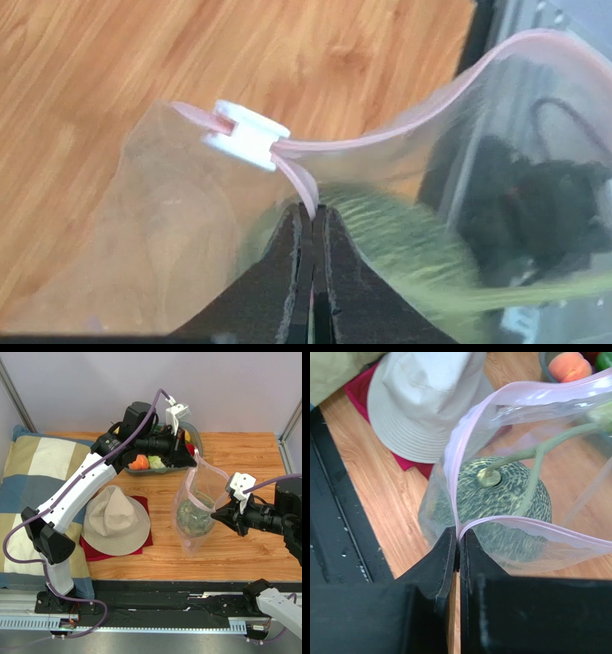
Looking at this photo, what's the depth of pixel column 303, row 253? 11.2 cm
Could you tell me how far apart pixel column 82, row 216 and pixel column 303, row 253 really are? 38.6 cm
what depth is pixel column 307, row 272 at 10.3 cm
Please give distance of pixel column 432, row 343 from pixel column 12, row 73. 45.9 cm
